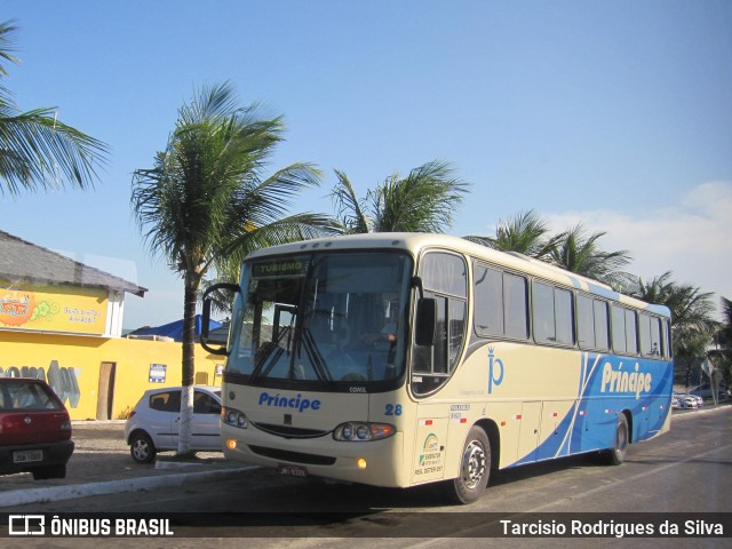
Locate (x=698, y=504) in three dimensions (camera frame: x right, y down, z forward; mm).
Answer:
(4562, 3165, 9398)

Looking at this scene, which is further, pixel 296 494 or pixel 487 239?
pixel 487 239

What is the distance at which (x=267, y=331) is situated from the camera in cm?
858

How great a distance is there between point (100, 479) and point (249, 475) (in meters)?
2.22

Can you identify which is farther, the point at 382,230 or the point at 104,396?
the point at 104,396

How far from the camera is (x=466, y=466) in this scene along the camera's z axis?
8.77 metres

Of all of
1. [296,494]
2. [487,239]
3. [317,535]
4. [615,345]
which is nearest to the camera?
[317,535]

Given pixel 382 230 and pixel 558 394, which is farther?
pixel 382 230

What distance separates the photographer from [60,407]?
10.1 m

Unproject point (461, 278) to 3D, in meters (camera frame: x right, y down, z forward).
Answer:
(1.23, 0.05, 8.82)

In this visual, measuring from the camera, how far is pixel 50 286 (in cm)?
2180

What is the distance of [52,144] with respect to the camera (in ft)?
28.7

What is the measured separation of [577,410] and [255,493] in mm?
5945

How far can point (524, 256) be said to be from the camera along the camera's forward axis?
12.0 m

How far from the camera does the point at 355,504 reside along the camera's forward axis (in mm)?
8758

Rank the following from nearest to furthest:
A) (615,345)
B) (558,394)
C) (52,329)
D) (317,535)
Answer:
(317,535)
(558,394)
(615,345)
(52,329)

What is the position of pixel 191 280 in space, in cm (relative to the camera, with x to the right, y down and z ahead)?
(-322, 12, 1263)

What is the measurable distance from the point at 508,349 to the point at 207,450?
649 cm

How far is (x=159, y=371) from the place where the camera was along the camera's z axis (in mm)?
24984

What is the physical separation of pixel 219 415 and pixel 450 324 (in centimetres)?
660

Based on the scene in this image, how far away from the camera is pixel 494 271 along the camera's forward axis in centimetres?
975

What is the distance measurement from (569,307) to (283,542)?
723 centimetres

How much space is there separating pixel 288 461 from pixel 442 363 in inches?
82.9
